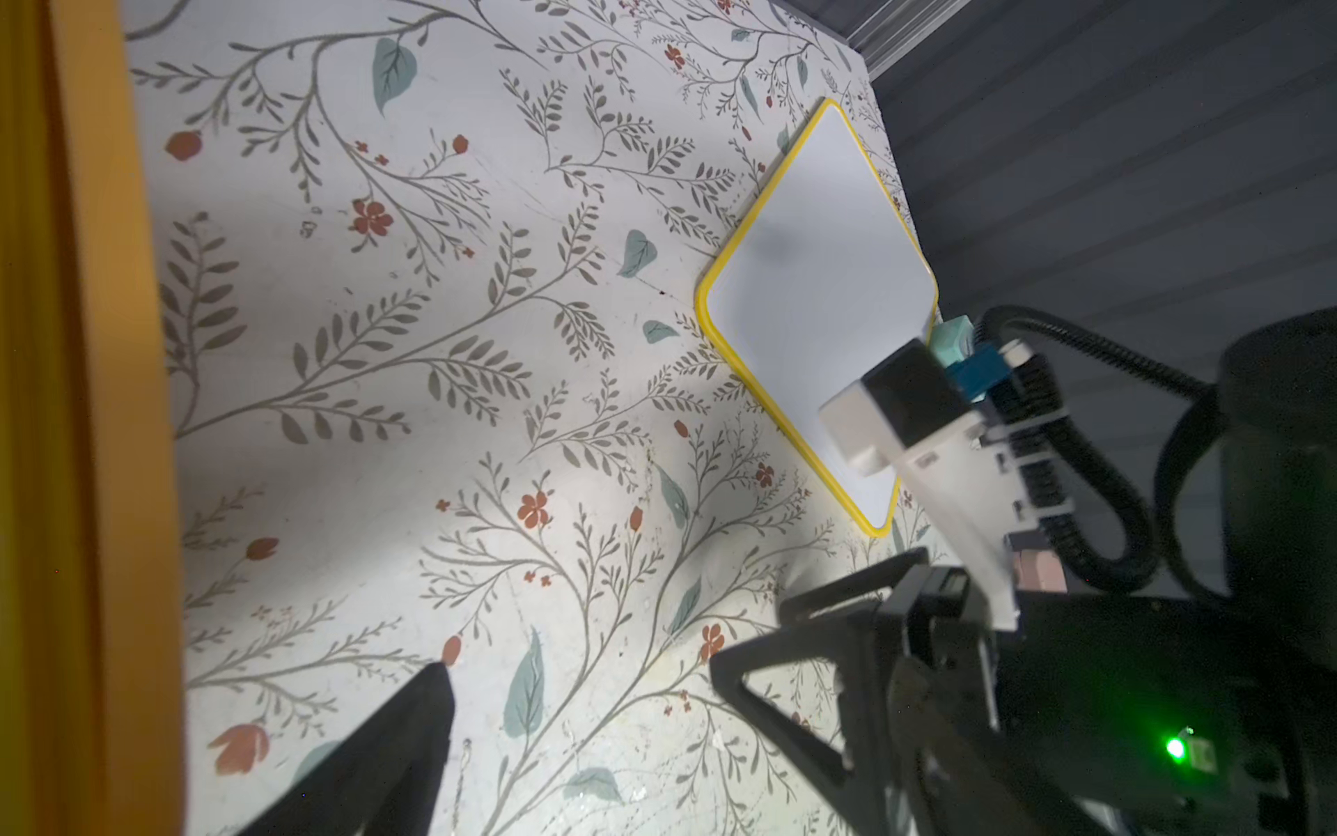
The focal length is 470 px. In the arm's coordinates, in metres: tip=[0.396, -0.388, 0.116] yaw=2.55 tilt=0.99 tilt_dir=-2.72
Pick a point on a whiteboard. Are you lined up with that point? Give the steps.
Whiteboard: pixel (819, 288)
Spot straight below the gripper: (501, 642)
Error right in the picture ≈ 0.207 m
Error up in the picture ≈ 0.209 m
Picture right, in the arm's axes = (cos(yaw), sin(yaw)) = (cos(2.55), sin(2.55)) = (-0.830, 0.558)
Picture up, in the arm's axes = (-sin(yaw), cos(yaw)) = (-0.558, -0.830)
Move = error right · picture right + error up · picture up = 0.207 · (-0.830, 0.558) + 0.209 · (-0.558, -0.830) = (-0.288, -0.058) m
Goal = tip + move = (0.396, -0.388) + (-0.288, -0.058) = (0.108, -0.446) m
Distance to move = √((-0.288)² + (-0.058)²) = 0.294 m
Lined up (within 0.02 m)? 0.294 ≥ 0.02, so no
